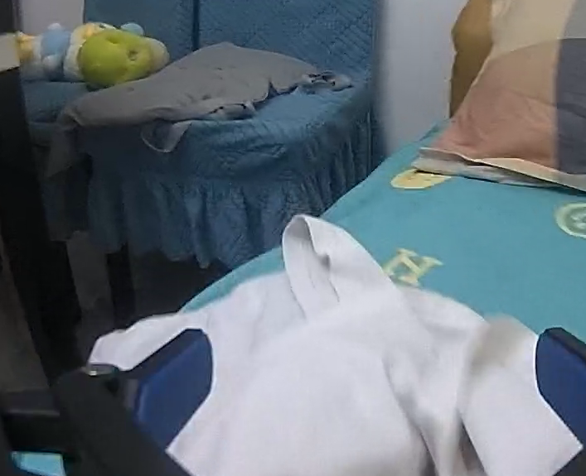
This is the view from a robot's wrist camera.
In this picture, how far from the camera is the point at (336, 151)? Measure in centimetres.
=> 90.7 cm
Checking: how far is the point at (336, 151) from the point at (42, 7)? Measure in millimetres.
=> 1096 mm
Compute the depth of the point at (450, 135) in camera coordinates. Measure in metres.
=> 0.740 m
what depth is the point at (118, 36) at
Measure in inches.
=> 38.8 in
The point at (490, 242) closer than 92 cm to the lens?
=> yes
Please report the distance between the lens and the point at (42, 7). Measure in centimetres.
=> 151.4 cm
